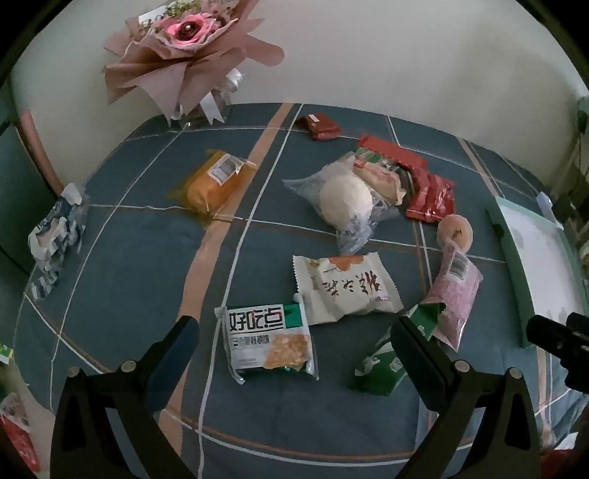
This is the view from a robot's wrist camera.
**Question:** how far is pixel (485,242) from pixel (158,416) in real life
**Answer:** about 0.424 m

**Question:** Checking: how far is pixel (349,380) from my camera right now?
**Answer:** about 0.154 m

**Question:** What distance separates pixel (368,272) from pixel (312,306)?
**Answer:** about 0.056 m

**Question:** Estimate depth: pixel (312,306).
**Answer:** about 0.177 m

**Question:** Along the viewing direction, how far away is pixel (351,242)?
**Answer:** about 0.209 m

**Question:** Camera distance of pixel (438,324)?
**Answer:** about 0.154 m

